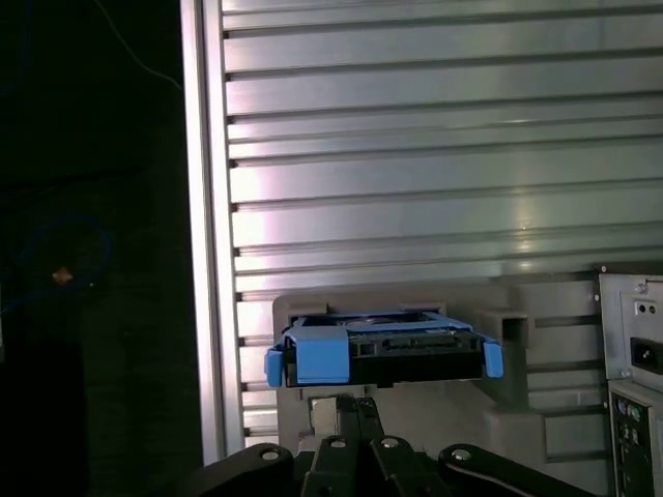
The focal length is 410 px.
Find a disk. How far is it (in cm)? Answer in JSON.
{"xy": [383, 353], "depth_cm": 20.8}
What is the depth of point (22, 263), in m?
1.16
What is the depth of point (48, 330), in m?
1.16
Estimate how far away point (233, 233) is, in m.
0.36
